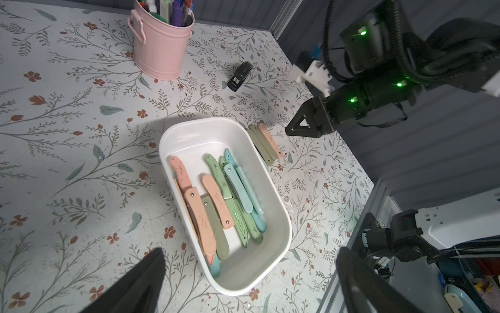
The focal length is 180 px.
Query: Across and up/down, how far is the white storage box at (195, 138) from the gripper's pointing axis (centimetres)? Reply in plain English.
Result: To line the gripper up with the white storage box at (195, 138) in its own frame, it should move 10.2 cm to the left and 3.2 cm down.
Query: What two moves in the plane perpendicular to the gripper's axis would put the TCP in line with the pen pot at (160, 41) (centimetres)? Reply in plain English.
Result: To line the gripper up with the pen pot at (160, 41) in its own frame, it should move 15.3 cm to the left and 11.7 cm up.
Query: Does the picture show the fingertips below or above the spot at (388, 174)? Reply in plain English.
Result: In the picture, the fingertips are below the spot at (388, 174).
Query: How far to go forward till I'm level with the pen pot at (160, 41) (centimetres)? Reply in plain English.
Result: To be level with the pen pot at (160, 41), the gripper must still advance 28.9 cm.
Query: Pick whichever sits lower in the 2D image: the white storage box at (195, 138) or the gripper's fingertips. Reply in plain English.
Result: In the 2D image, the gripper's fingertips appear lower than the white storage box at (195, 138).
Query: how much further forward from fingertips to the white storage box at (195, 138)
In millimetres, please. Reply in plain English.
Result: The along-axis distance from the fingertips to the white storage box at (195, 138) works out to 245 mm.
